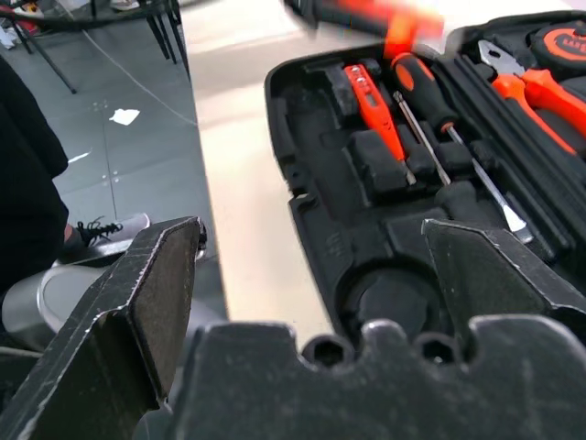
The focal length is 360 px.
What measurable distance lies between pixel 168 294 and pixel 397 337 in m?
0.047

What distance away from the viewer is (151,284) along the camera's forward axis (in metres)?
0.066

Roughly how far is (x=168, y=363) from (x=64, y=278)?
35.7 centimetres

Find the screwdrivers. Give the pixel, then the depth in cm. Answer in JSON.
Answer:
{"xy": [430, 102], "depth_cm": 25.8}

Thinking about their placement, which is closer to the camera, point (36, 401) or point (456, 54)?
point (36, 401)

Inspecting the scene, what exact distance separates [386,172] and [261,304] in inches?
4.33

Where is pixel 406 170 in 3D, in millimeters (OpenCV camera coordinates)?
(73, -31, 228)

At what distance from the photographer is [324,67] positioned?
0.961 feet

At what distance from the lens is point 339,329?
16.6 centimetres

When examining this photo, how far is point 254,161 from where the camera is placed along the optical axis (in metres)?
0.265

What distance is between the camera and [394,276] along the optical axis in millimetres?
191

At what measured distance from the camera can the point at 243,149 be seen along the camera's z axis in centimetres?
27.4

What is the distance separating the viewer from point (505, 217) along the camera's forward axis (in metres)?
0.205

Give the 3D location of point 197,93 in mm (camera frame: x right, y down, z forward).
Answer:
(-82, -113, 322)

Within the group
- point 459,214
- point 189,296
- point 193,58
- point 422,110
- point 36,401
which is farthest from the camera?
point 193,58

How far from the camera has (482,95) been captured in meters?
0.252

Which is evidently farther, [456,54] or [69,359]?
[456,54]

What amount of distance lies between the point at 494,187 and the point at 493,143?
0.034m
